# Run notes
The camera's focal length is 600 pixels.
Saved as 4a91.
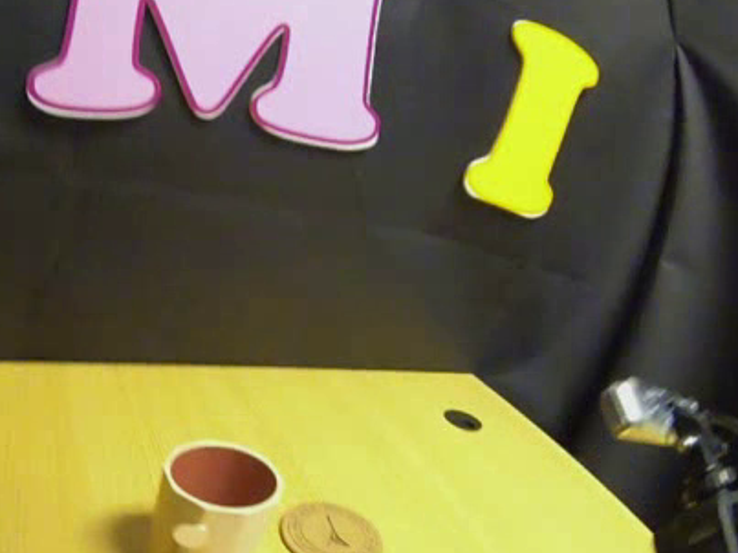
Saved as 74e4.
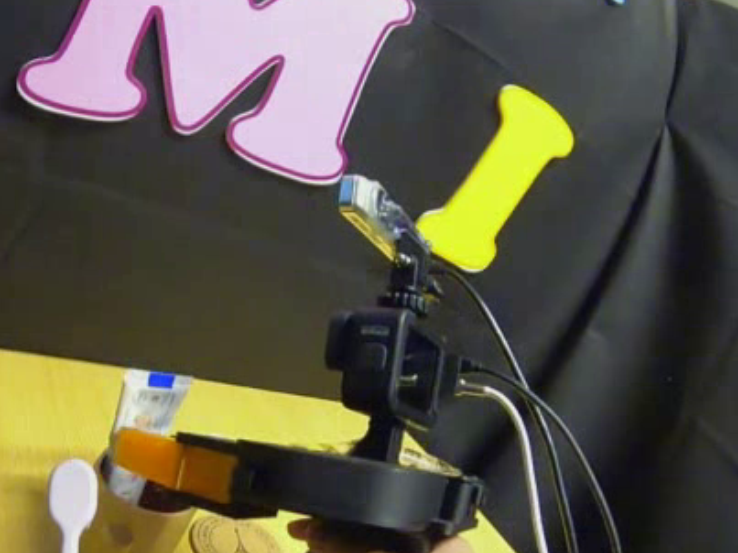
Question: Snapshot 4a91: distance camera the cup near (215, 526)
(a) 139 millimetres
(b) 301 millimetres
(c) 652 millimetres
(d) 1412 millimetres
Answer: b

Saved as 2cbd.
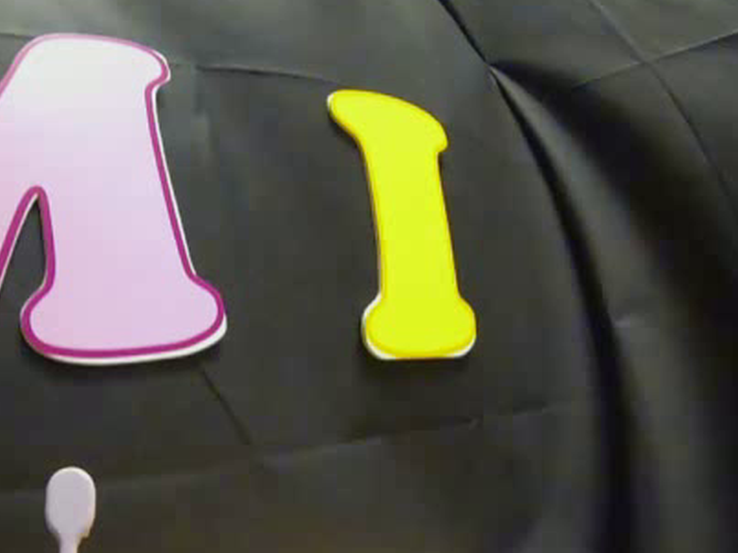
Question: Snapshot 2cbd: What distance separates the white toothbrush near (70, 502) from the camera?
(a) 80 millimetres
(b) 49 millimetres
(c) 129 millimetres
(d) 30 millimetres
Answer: c

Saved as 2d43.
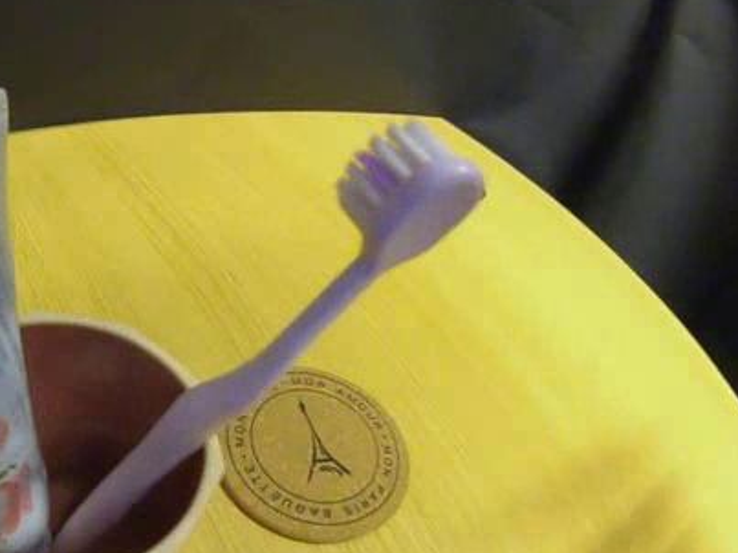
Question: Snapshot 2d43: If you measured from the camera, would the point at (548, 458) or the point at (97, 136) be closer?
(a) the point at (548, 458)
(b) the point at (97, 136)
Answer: a

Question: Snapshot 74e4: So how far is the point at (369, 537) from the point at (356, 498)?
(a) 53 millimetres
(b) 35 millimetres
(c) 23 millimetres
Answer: a

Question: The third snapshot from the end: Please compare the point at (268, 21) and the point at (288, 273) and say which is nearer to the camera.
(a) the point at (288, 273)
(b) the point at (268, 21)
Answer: b

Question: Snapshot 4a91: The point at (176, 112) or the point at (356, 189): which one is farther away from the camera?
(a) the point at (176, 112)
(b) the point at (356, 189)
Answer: b

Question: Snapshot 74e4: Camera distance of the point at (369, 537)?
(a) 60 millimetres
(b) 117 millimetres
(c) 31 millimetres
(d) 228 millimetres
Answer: d

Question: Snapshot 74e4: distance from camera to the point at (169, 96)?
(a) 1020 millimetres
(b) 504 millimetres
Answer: b

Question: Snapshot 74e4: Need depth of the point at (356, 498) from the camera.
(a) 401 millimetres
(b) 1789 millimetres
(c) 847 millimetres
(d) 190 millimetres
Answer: d

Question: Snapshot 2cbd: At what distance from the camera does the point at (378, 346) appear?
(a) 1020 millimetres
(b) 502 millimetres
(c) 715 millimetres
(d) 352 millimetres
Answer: b

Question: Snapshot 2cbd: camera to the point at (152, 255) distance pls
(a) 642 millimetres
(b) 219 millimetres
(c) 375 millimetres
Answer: c

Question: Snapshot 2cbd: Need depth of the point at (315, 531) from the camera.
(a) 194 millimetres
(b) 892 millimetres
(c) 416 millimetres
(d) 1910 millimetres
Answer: c

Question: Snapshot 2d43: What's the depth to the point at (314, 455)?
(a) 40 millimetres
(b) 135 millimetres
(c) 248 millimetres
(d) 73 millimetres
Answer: c

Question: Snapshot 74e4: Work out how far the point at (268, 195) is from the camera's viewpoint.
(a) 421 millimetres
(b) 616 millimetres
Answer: b

